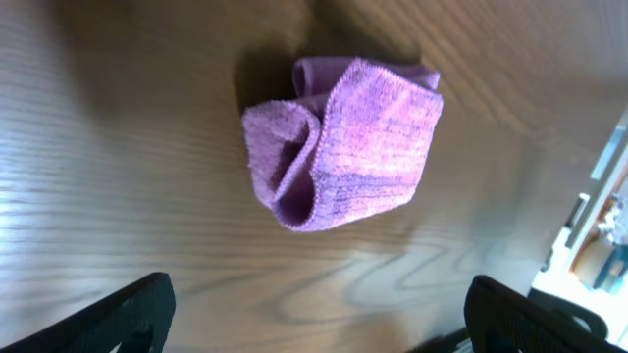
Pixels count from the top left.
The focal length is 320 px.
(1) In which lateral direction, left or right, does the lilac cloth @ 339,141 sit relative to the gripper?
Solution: Right
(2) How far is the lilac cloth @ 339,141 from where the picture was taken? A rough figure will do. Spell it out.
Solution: Seventeen centimetres
